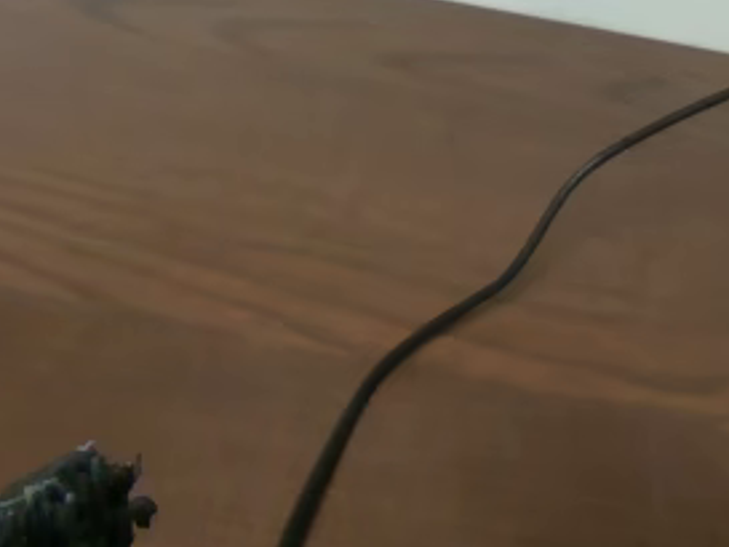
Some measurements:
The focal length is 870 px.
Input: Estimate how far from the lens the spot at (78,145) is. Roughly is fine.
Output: 0.44 meters
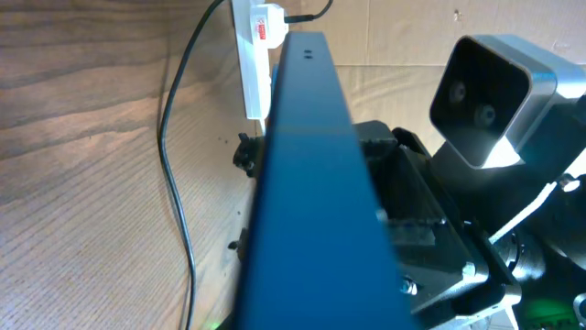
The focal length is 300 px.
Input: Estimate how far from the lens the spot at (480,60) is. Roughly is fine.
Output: 0.11 meters
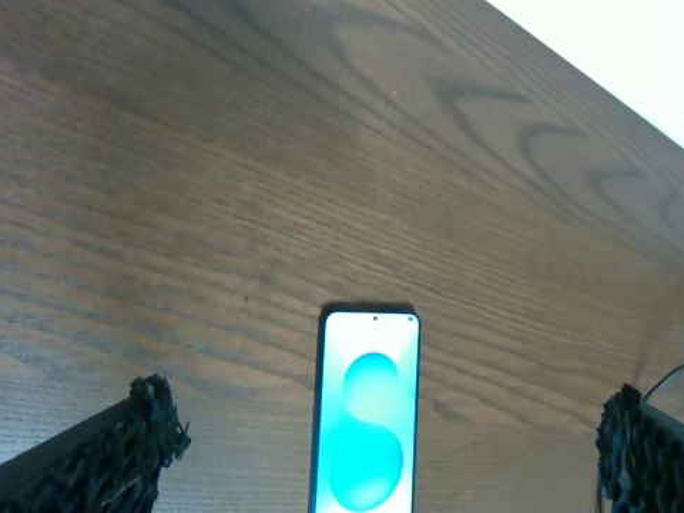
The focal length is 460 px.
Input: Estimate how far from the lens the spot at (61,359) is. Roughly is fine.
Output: 0.24 meters
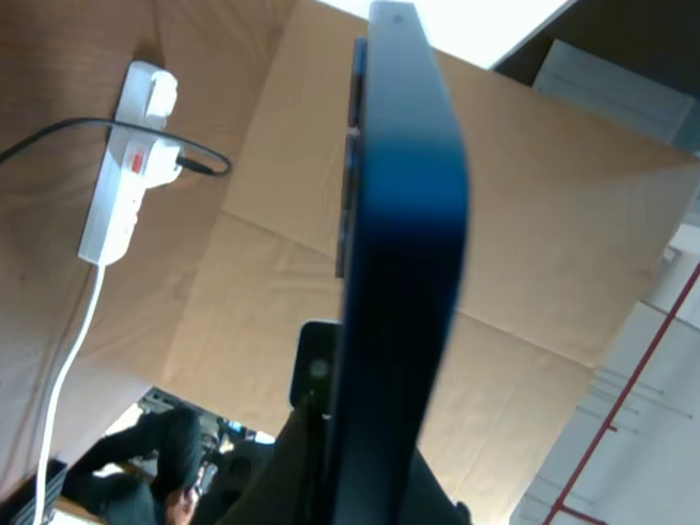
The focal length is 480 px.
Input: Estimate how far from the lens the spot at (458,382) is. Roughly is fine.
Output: 0.90 meters
